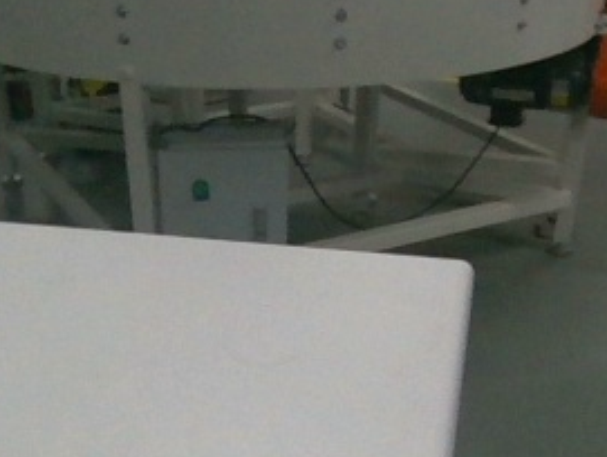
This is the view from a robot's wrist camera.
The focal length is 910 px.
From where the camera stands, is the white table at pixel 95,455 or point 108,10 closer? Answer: the white table at pixel 95,455
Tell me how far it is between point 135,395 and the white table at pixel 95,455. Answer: 60mm
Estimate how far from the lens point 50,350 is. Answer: 604mm
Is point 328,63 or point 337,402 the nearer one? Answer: point 337,402
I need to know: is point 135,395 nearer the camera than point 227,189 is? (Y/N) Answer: Y
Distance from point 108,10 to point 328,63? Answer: 393mm
